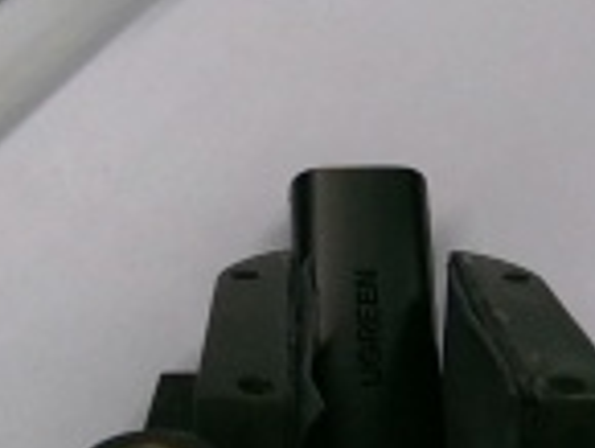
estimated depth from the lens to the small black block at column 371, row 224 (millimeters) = 106
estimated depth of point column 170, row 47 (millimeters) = 152
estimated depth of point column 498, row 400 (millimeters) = 78
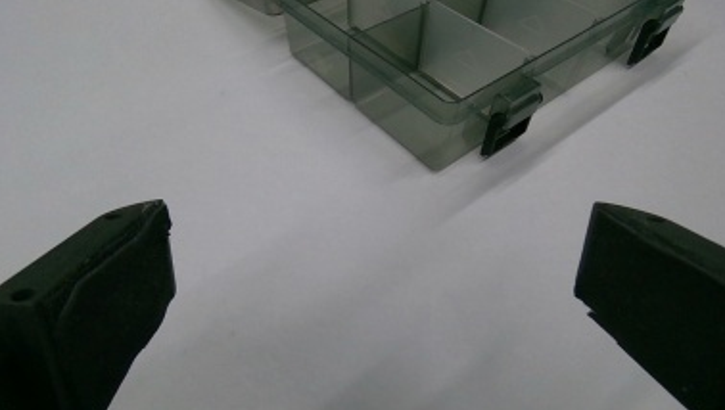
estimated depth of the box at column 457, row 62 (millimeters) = 212
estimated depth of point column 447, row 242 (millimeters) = 172
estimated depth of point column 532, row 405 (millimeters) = 134
